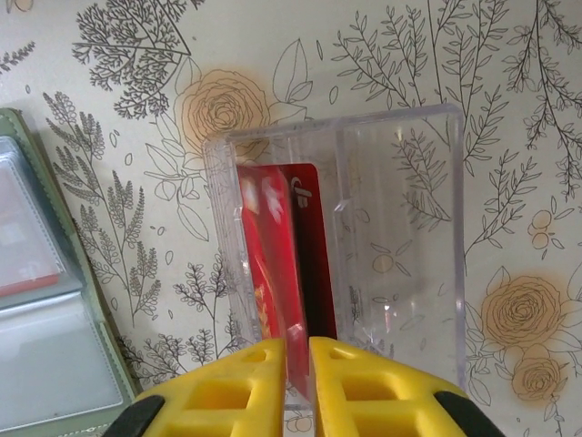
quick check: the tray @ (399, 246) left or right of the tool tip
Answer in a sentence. From the hand's current position, the tray @ (399, 246) is to the right.
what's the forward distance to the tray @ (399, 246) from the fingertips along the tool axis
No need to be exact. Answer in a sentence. Along the tool axis, the tray @ (399, 246) sits beyond the tool tip by 3 in.
